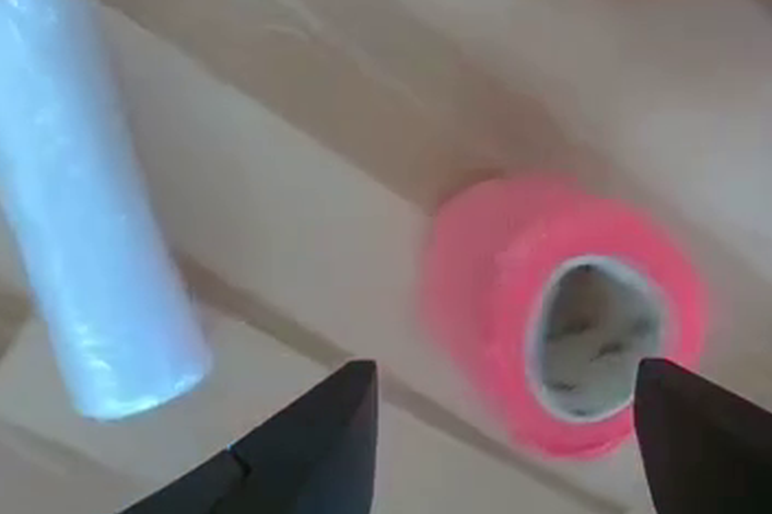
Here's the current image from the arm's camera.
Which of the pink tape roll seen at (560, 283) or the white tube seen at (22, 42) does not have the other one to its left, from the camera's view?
The white tube.
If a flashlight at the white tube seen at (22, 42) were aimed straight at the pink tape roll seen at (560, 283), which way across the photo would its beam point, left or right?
Right.
